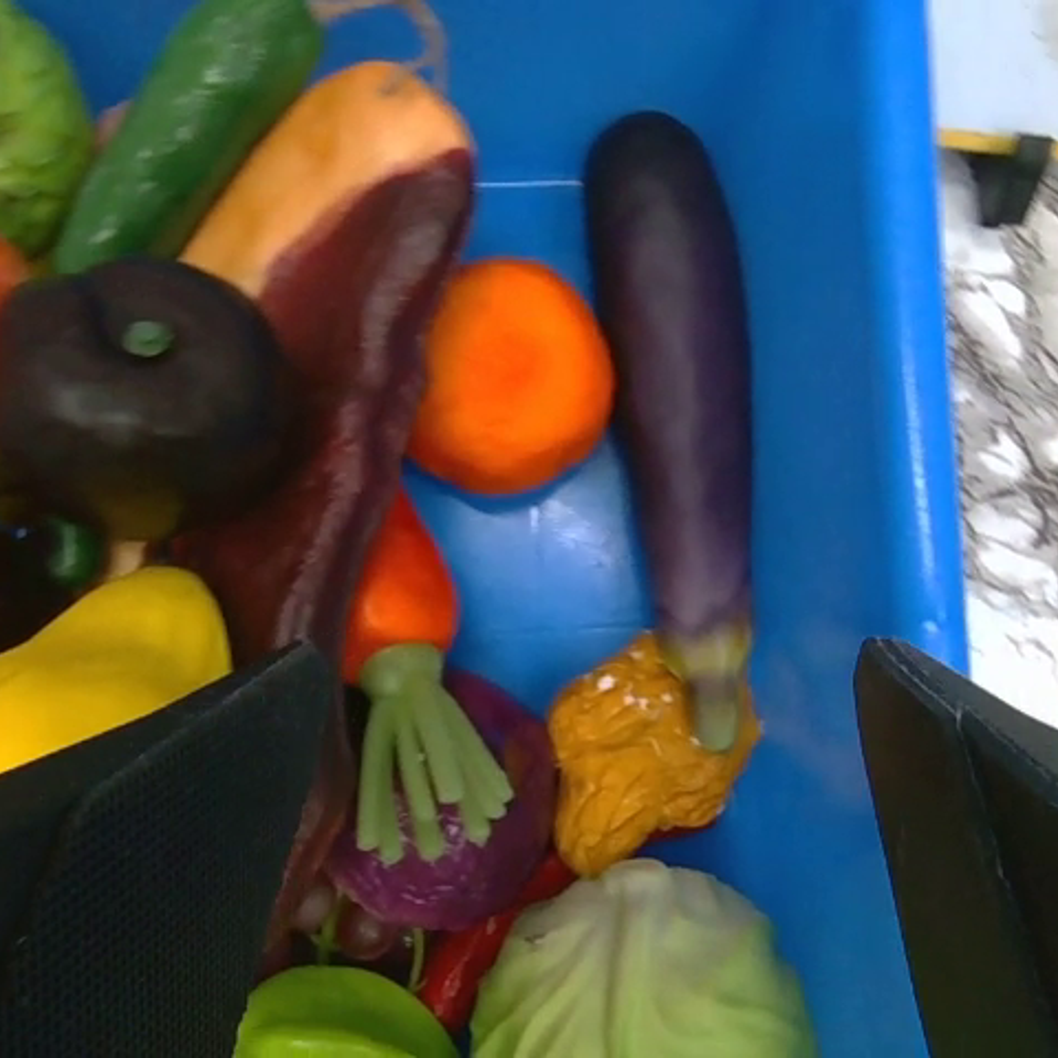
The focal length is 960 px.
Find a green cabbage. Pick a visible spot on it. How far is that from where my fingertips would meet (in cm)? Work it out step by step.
Where the fingertips would meet: at (590, 660), depth ≈ 14.9 cm
Green cabbage: at (638, 975), depth ≈ 25.0 cm
Ahead = object depth − fingertip depth = 25.0 − 14.9 = 10.1 cm
Right of the fingertips ≈ 0.8 cm
Down from the fingertips ≈ 9.6 cm
Total distance = √(ahead² + right² + down²) = √(10.1² + 0.8² + 9.6²) = 14.0 cm
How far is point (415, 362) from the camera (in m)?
0.246
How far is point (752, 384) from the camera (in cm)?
31.2
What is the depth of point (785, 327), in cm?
28.4
